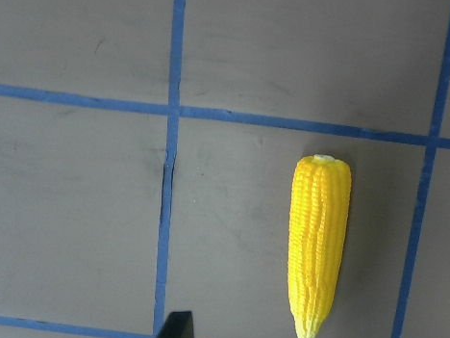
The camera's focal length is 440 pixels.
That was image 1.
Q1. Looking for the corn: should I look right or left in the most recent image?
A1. Right

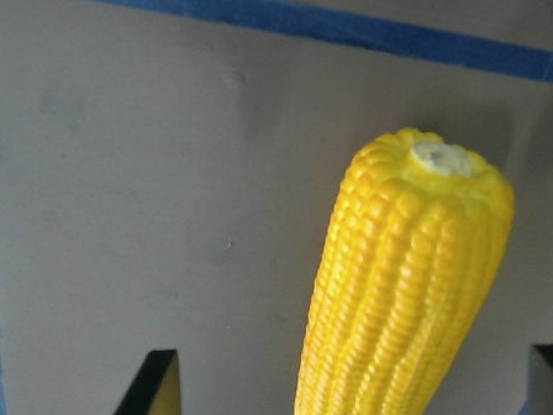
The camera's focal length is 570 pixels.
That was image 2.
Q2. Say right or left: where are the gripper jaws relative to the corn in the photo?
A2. Left

